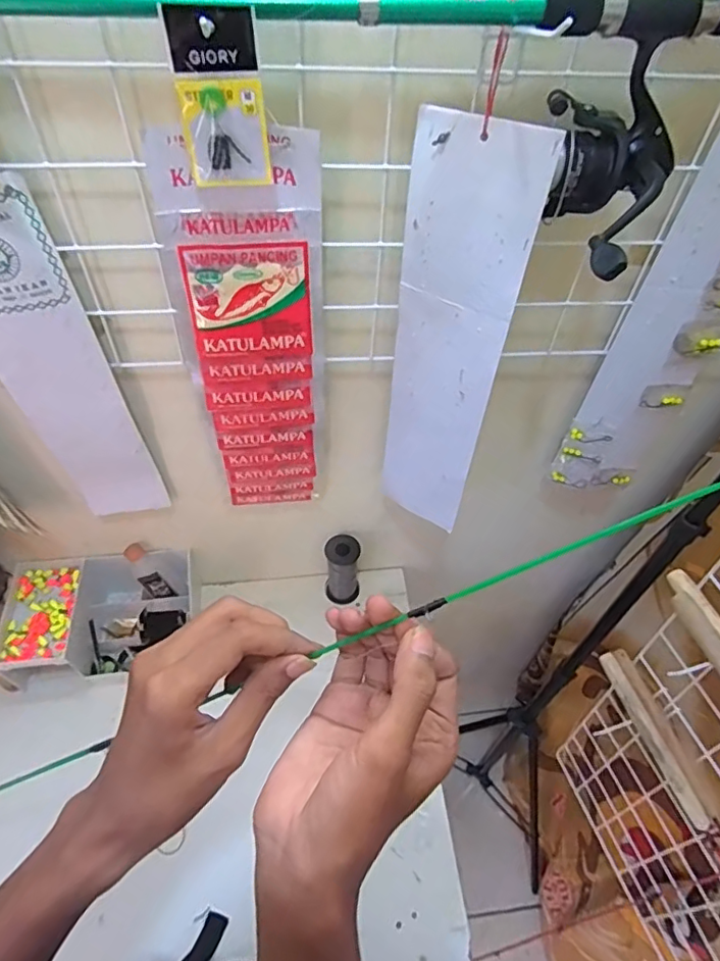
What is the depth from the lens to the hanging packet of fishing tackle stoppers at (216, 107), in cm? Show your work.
Edge pixels: (204, 6), (229, 186)
Actual size across the view ~ 11.1 cm
Size in the image = sqrt((229 - 204)**2 + (186 - 6)**2) = 182 px
Focal length ~ 570 px
Depth = focal length * actual size / size in the image = 570 * 11.1 / 182 = 34.8 cm
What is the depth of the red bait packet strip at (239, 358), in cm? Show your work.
Edge pixels: (242, 214), (255, 504)
Actual size across the view ~ 28.2 cm
Size in the image = sqrt((255 - 242)**2 + (504 - 214)**2) = 290 px
Depth = focal length * actual size / size in the image = 570 * 28.2 / 290 = 55.4 cm
